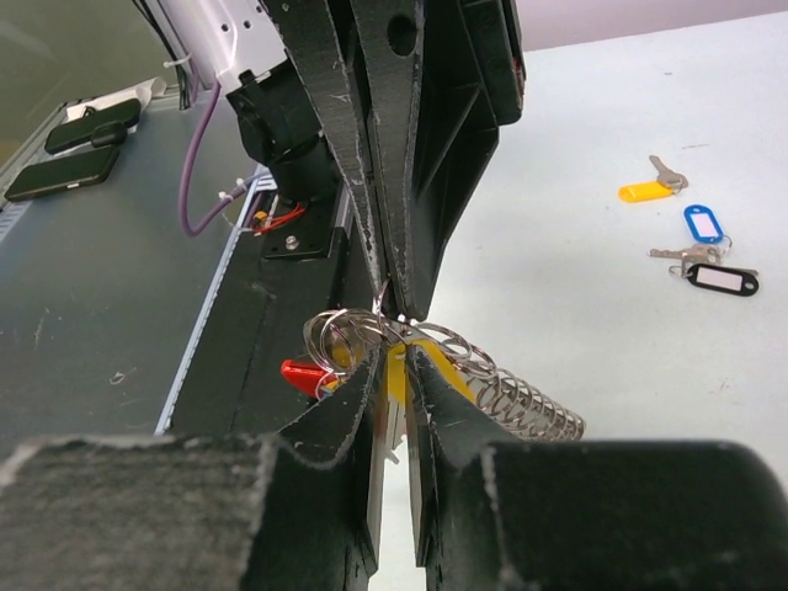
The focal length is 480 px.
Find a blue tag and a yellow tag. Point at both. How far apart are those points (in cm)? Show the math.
Blue tag: at (704, 227), depth ≈ 40.7 cm
Yellow tag: at (644, 191), depth ≈ 44.6 cm
Difference in the image plane ≈ 5.0 cm
Depth difference = 44.6 - 40.7 = 3.9 cm
Straight-line distance = √(difference in the image plane² + depth difference²) = √(5.0² + 3.9²) = 6.3 cm
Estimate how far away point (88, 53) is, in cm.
87.8
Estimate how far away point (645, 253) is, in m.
0.405
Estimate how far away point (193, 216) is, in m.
0.569
